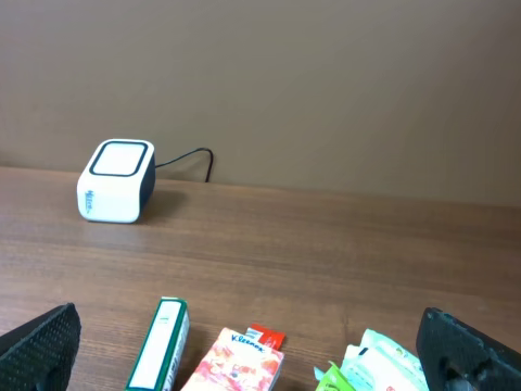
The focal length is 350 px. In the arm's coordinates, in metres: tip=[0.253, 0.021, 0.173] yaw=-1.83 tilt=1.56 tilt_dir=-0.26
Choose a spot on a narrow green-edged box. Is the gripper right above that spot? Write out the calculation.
Narrow green-edged box: at (154, 373)
Going straight down, the gripper lands: below the picture
Offset right in the picture ≈ -0.061 m
Offset up in the picture ≈ 0.101 m
Picture right, in the arm's axes = (cos(yaw), sin(yaw)) = (cos(-1.83), sin(-1.83)) = (-0.256, -0.967)
Picture up, in the arm's axes = (-sin(yaw), cos(yaw)) = (0.967, -0.256)
Move = offset right * picture right + offset up * picture up = -0.061 * (-0.256, -0.967) + 0.101 * (0.967, -0.256) = (0.113, 0.033) m
Target = tip + move = (0.253, 0.021) + (0.113, 0.033) = (0.366, 0.054) m
Length of the move = sqrt(0.113^2 + 0.033^2) = 0.118 m
Lined up (within 0.02 m)? 0.118 >= 0.02, so no
